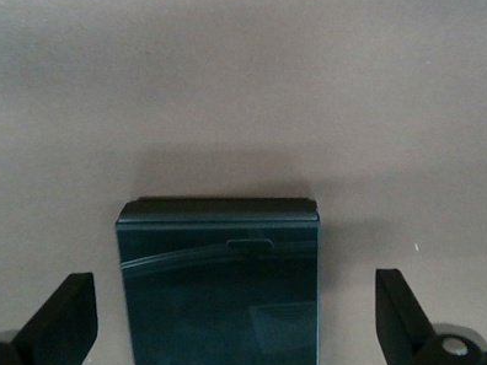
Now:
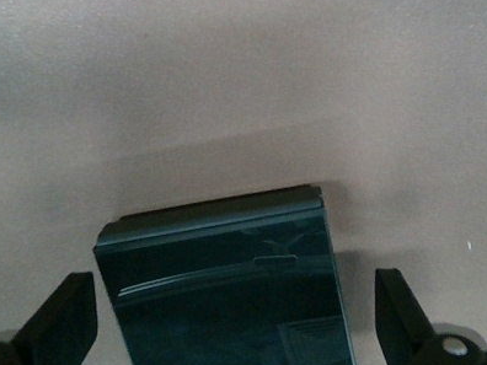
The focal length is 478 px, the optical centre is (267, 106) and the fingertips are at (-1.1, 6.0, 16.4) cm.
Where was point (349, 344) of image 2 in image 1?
[317, 330]
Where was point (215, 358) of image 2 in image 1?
[200, 334]
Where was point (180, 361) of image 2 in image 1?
[171, 330]
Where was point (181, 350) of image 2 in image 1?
[174, 321]
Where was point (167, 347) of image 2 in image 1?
[163, 316]
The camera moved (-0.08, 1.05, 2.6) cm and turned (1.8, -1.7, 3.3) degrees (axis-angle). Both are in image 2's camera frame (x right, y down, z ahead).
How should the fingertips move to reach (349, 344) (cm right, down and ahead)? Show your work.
In image 1: (317, 330)
Lens distortion: small
Corrected for the turn = (317, 330) rotated by (-1.8, 1.7, -3.3) degrees = (346, 346)
Shift in x = 346 - 349 = -3 px, too small to triangulate
Depth by eye ≈ 14.4 cm
Right of the camera = (x - centre x) · depth / focal length = (349 - 267) · 14.4 / 478 = 2.5 cm
Down from the camera = (y - centre y) · depth / focal length = (344 - 106) · 14.4 / 478 = 7.2 cm
Offset = (right, down, depth) - fingertips = (2.5, 7.2, 14.4) - (-1.1, 6.0, 16.4) = (3.6, 1.2, -2.0) cm
Between the fingers? maybe
